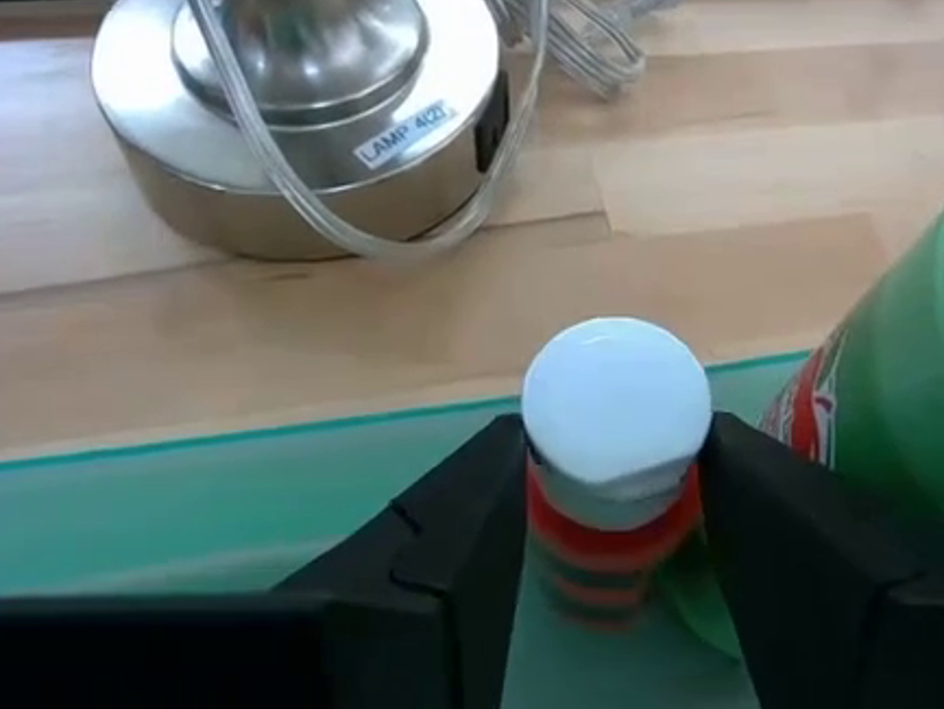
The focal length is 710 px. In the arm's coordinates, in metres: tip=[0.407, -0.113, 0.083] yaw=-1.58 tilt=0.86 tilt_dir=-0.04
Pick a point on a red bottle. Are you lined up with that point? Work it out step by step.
Red bottle: pixel (615, 513)
Spot straight below the gripper: (628, 448)
Gap right in the picture ≈ -0.003 m
Gap up in the picture ≈ -0.010 m
Picture right, in the arm's axes = (cos(yaw), sin(yaw)) = (cos(-1.58), sin(-1.58)) = (-0.009, -1.000)
Picture up, in the arm's axes = (-sin(yaw), cos(yaw)) = (1.000, -0.009)
Move = gap right · picture right + gap up · picture up = -0.003 · (-0.009, -1.000) + (-0.010) · (1.000, -0.009) = (-0.010, 0.003) m
New position = tip + move = (0.407, -0.113) + (-0.010, 0.003) = (0.397, -0.110) m
Distance to move = √((-0.010)² + 0.003²) = 0.010 m
Lined up (within 0.02 m)? 0.010 < 0.02, so yes
